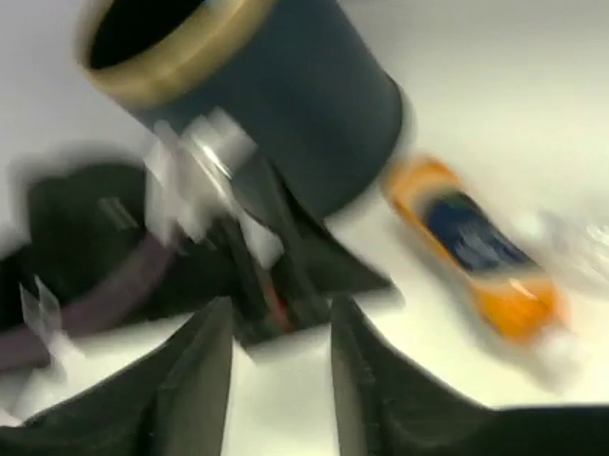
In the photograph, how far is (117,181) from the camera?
285 mm

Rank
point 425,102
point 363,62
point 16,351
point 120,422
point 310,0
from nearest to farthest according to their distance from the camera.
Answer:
point 120,422 < point 16,351 < point 310,0 < point 363,62 < point 425,102

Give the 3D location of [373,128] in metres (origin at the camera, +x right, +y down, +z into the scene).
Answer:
(0.069, -0.099, 0.570)

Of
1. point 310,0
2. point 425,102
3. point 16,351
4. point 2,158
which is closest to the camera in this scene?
point 16,351

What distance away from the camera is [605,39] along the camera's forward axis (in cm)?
53.1

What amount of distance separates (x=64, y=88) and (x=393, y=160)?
1.538ft

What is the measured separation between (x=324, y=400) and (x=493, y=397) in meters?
0.150

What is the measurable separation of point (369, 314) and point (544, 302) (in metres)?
0.172

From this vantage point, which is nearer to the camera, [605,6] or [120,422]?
[120,422]

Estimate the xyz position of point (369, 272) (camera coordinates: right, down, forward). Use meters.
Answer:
(0.042, 0.029, 0.367)

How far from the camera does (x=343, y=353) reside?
112 millimetres

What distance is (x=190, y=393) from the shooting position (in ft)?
0.320

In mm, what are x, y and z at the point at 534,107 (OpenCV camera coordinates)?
(217, -114, 538)

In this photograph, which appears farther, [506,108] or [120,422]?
[506,108]

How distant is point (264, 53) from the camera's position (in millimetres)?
459

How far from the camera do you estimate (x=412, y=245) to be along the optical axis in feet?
1.770

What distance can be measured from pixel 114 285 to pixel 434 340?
284 mm

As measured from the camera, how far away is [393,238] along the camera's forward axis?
0.554 m

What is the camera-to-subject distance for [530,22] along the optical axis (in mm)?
587

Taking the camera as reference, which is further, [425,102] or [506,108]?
[425,102]

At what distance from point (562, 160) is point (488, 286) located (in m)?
0.158

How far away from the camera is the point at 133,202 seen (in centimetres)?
29.1

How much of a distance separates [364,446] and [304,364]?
475 mm
